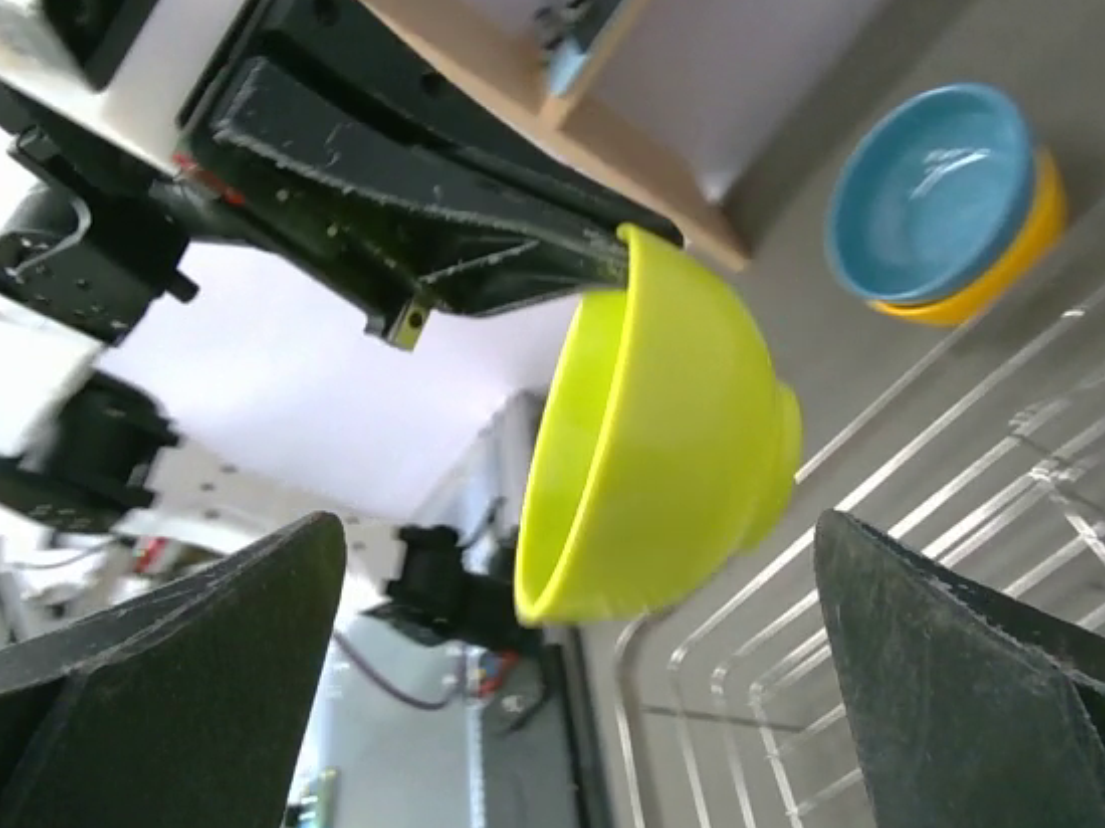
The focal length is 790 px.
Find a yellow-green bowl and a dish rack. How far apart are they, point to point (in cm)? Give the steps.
Yellow-green bowl: at (668, 443), depth: about 17.3 cm
Dish rack: at (1073, 483), depth: about 36.9 cm
Difference across the image: about 21.1 cm
Depth difference = 36.9 - 17.3 = 19.6 cm
Total distance = sqrt(difference across the image^2 + depth difference^2) = sqrt(21.1^2 + 19.6^2) = 28.8 cm
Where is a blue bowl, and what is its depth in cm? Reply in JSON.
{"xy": [935, 189], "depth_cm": 44.9}
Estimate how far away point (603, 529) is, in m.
0.174
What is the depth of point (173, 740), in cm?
8.9
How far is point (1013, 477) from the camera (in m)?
0.394
